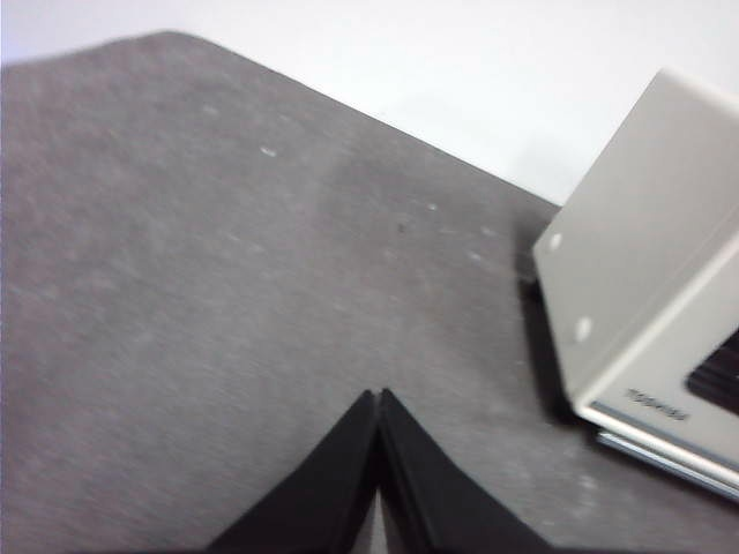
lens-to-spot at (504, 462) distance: 30 centimeters.
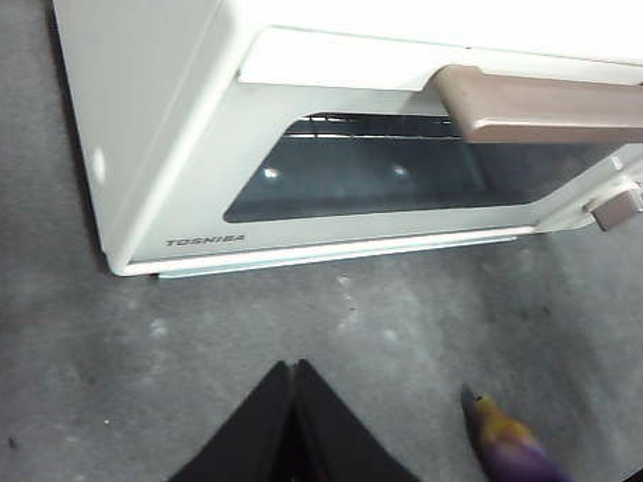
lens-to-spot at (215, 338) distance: 34 centimeters.
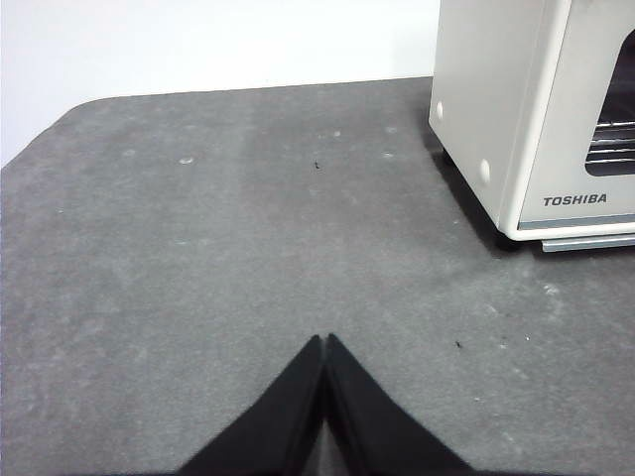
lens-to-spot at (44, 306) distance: 31 centimeters.
